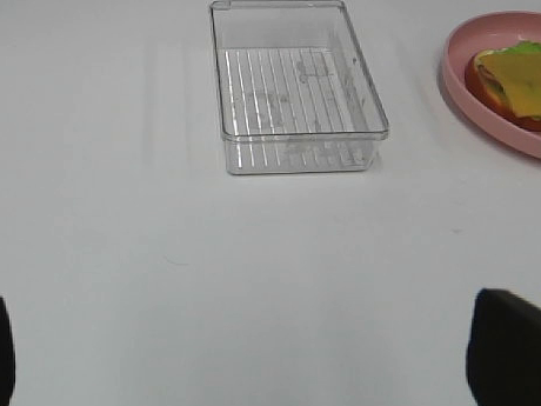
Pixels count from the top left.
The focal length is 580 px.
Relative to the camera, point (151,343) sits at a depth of 37.9 centimeters.
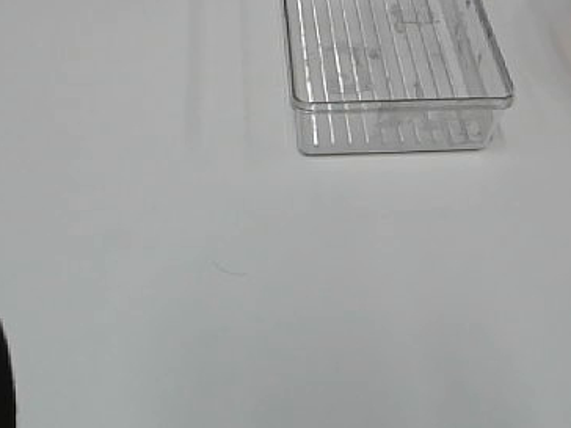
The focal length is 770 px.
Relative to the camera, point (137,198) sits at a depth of 45.5 centimeters.
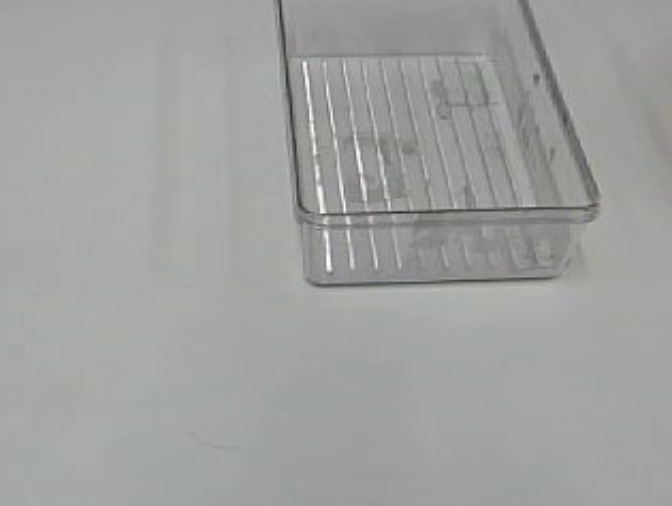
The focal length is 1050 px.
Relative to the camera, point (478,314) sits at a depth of 47.4 centimeters.
